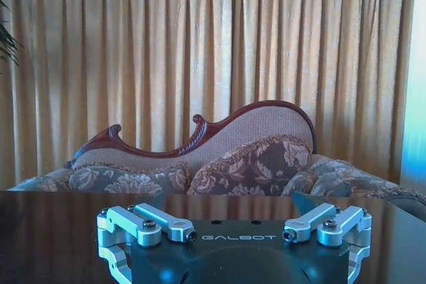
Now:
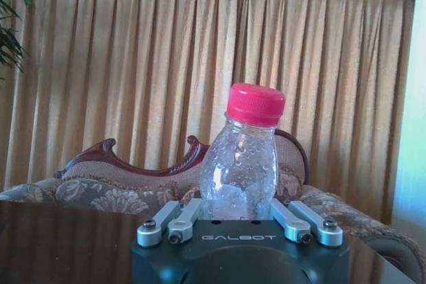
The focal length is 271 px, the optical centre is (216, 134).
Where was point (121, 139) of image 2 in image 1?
[125, 125]
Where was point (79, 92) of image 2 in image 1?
[77, 80]
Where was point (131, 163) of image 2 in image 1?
[138, 147]
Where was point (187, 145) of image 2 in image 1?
[193, 125]
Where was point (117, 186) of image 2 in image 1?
[128, 171]
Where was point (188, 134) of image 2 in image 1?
[192, 114]
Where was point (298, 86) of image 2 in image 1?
[299, 55]
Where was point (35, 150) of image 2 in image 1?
[41, 143]
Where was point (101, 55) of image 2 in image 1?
[96, 40]
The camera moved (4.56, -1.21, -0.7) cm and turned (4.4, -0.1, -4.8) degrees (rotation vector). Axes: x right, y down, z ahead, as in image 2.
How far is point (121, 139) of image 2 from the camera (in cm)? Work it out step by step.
Same point in image 1: (125, 125)
Lens distortion: small
Corrected for the turn = (125, 125) rotated by (-4.4, 0.1, 4.8) degrees = (126, 138)
Shift in x = 126 - 121 = 5 px, too small to triangulate
Depth ≈ 234.9 cm
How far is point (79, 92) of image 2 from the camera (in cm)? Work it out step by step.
Same point in image 1: (77, 80)
Lens distortion: small
Corrected for the turn = (77, 80) rotated by (-4.4, 0.1, 4.8) degrees = (84, 90)
Shift in x = 84 - 79 = 5 px, too small to triangulate
Depth ≈ 235.8 cm
